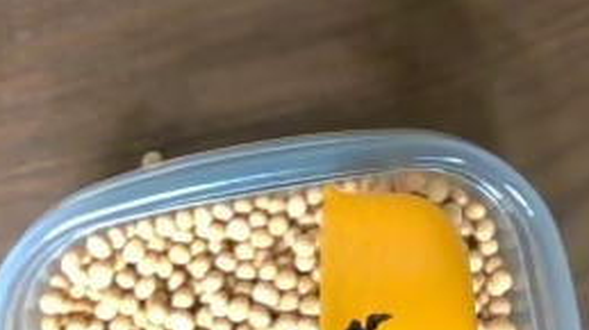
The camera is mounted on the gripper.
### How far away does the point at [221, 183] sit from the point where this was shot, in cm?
Roughly 20.1 cm from the viewpoint.

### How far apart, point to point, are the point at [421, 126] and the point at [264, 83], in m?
Around 0.060 m, point to point.

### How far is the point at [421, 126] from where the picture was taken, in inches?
10.7 in or so.

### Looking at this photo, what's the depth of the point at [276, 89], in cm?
Around 27.1 cm.

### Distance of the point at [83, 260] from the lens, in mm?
The point at [83, 260] sits about 213 mm away.

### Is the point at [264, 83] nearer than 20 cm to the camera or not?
no

